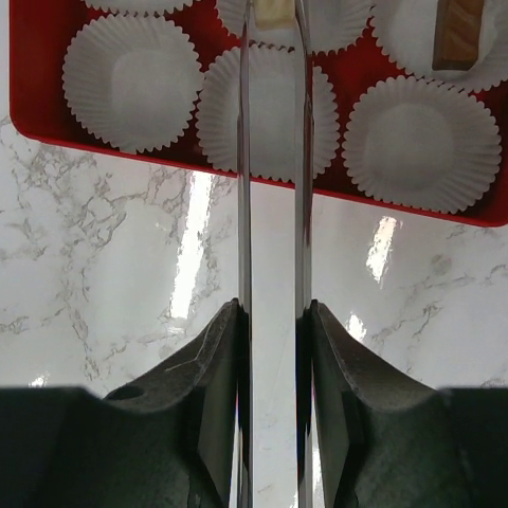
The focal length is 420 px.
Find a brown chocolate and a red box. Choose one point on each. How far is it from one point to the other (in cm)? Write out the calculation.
Brown chocolate: at (459, 16), depth ≈ 20.7 cm
Red box: at (43, 25), depth ≈ 20.5 cm
Offset across the image ≈ 20.9 cm
Depth offset = 20.7 - 20.5 = 0.2 cm
Total distance = √(offset across the image² + depth offset²) = √(20.9² + 0.2²) = 20.9 cm
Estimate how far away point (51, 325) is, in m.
0.297
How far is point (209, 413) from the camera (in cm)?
7.7
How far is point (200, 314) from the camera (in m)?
0.282
